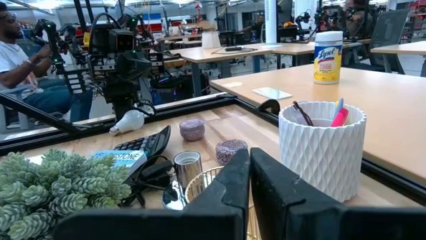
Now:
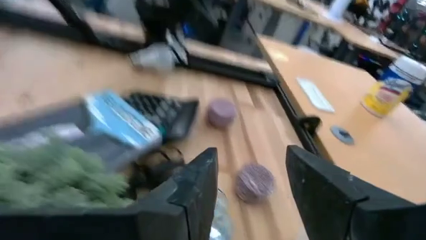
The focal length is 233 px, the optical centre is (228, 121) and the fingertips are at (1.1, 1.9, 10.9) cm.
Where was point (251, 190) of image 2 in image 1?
[227, 154]
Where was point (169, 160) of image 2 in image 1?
[158, 165]
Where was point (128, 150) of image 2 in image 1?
[124, 170]
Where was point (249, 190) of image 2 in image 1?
[225, 154]
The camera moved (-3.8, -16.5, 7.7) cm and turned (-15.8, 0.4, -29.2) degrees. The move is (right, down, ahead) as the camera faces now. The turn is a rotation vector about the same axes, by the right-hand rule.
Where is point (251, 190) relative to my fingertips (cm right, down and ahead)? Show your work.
Same point in image 1: (227, 154)
Lens distortion: small
Corrected for the turn = (227, 154) rotated by (15.8, -0.4, 29.2) degrees = (226, 87)
Parallax in y = 87 - 190 = -103 px
Pixels from centre = 87 - 121 = -34 px
Depth = (focal length * move down - pixels from centre * move ahead) / parallax = (233 * (-16.5) - (-34) * 7.7) / (-103) = (-3844.5 - (-261.8)) / (-103) = -3582.7 / (-103) = 34.8 cm
Right of the camera = (x - centre x) * depth / focal length = (251 - 228) * 34.8 / 233 = 3.4 cm
Down from the camera = (y - centre y) * depth / focal length = (190 - 121) * 34.8 / 233 = 10.3 cm
From the fingertips = (right, down, depth) - fingertips = (3.4, 10.3, 34.8) - (1.1, 1.9, 10.9) = (2.3, 8.4, 23.9) cm
Between the fingers? no
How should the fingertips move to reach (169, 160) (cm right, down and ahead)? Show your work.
Same point in image 1: (158, 165)
Lens distortion: small
Corrected for the turn = (158, 165) rotated by (15.8, -0.4, 29.2) degrees = (159, 62)
Parallax in y = 62 - 160 = -98 px
Pixels from centre = 62 - 121 = -59 px
Depth = (focal length * move down - pixels from centre * move ahead) / parallax = (233 * (-16.5) - (-59) * 7.7) / (-98) = (-3844.5 - (-454.3)) / (-98) = -3390.2 / (-98) = 34.6 cm
Right of the camera = (x - centre x) * depth / focal length = (169 - 228) * 34.6 / 233 = -8.8 cm
Down from the camera = (y - centre y) * depth / focal length = (160 - 121) * 34.6 / 233 = 5.8 cm
From the fingertips = (right, down, depth) - fingertips = (-8.8, 5.8, 34.6) - (1.1, 1.9, 10.9) = (-9.9, 3.9, 23.7) cm
Between the fingers? no
